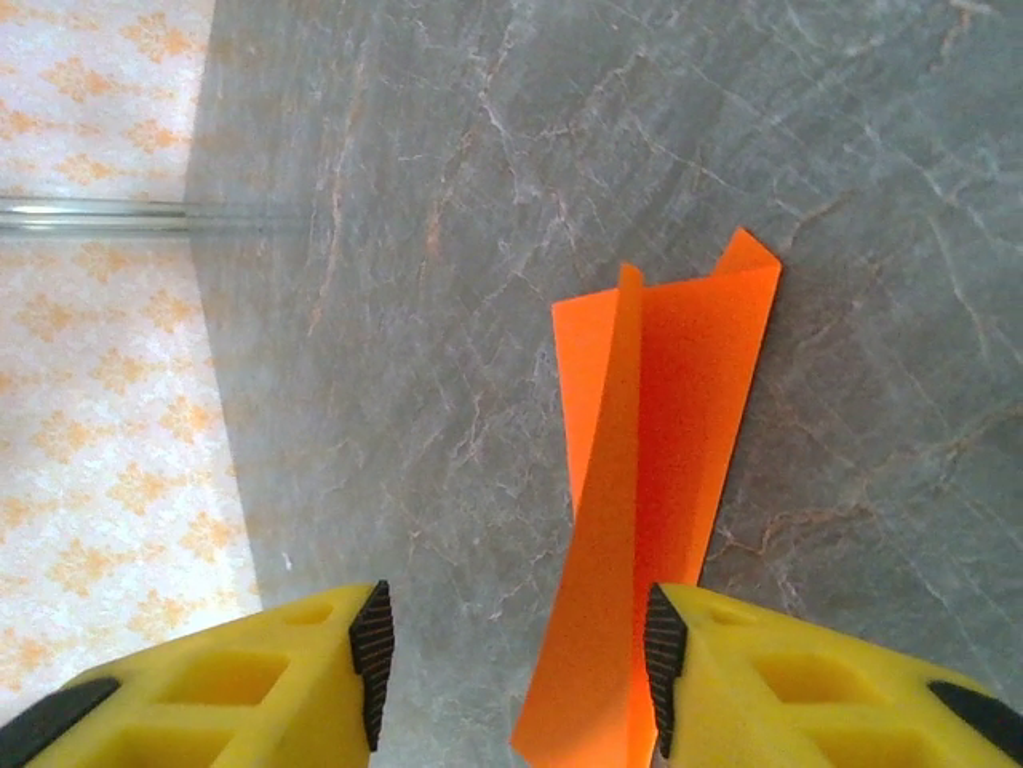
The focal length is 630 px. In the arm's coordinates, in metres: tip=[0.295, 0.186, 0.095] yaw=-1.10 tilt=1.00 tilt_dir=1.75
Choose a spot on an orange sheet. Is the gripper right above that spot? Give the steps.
Orange sheet: pixel (656, 360)
Spot straight below the gripper: (821, 497)
Offset right in the picture ≈ -0.045 m
Offset up in the picture ≈ 0.024 m
Picture right, in the arm's axes = (cos(yaw), sin(yaw)) = (cos(-1.10), sin(-1.10)) = (0.454, -0.891)
Picture up, in the arm's axes = (-sin(yaw), cos(yaw)) = (0.891, 0.454)
Move = offset right × picture right + offset up × picture up = -0.045 × (0.454, -0.891) + 0.024 × (0.891, 0.454) = (0.001, 0.051) m
Target = tip + move = (0.295, 0.186) + (0.001, 0.051) = (0.296, 0.237) m
Distance to move = √(0.001² + 0.051²) = 0.051 m
Lined up (within 0.02 m)? 0.051 ≥ 0.02, so no
